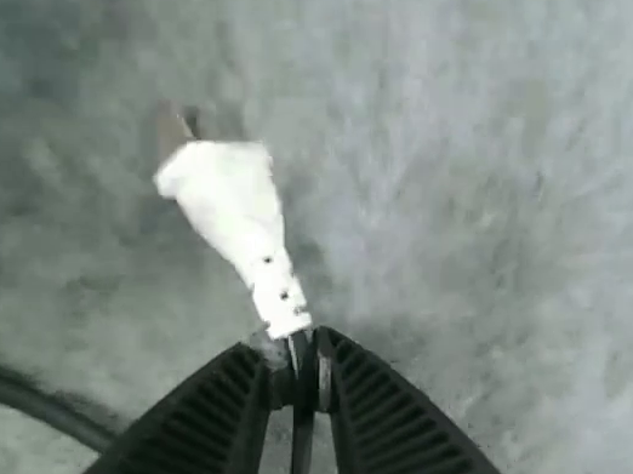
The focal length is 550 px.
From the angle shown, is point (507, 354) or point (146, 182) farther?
point (507, 354)

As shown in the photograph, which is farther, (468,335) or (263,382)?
(468,335)

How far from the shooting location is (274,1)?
132 millimetres

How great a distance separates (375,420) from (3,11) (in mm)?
113

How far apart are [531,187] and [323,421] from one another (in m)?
0.086

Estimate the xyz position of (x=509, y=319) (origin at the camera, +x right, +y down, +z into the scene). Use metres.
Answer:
(0.056, 0.024, 0.157)

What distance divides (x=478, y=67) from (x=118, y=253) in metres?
0.103

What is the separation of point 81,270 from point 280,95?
0.062m

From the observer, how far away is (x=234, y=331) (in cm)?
13.8

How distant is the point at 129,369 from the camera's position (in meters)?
0.132

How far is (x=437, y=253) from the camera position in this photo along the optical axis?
0.490 ft

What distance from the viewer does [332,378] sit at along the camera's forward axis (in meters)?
0.113

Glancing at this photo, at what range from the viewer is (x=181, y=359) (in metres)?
0.135

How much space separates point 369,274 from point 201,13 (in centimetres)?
7.5

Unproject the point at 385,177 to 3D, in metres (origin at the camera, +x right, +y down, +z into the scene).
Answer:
(0.018, -0.016, 0.144)

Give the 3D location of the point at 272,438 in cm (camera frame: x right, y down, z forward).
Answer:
(-1.1, 5.2, 14.1)

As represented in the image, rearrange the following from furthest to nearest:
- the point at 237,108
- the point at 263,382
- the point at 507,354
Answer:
the point at 507,354 > the point at 237,108 > the point at 263,382

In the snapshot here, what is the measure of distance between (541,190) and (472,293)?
0.035 m

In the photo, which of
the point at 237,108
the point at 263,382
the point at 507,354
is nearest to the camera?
the point at 263,382

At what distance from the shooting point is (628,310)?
0.167 m

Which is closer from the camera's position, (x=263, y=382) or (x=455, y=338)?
(x=263, y=382)

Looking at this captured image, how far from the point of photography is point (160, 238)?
0.429ft

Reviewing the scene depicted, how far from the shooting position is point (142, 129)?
0.128 meters
